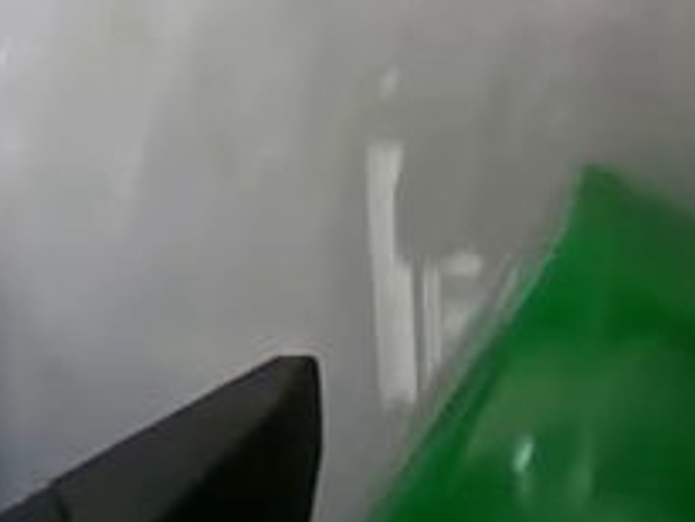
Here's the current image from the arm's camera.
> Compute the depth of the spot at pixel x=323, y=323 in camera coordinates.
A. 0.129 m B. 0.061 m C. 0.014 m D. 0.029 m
A
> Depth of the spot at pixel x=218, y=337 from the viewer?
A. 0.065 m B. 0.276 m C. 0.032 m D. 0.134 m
D
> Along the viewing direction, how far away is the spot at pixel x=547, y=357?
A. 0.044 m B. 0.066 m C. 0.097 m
C
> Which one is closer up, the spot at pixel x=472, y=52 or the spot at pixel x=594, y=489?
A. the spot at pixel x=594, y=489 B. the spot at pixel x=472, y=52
A
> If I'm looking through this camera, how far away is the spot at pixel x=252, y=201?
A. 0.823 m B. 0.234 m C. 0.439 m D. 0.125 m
D
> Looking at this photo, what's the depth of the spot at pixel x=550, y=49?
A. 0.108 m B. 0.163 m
A
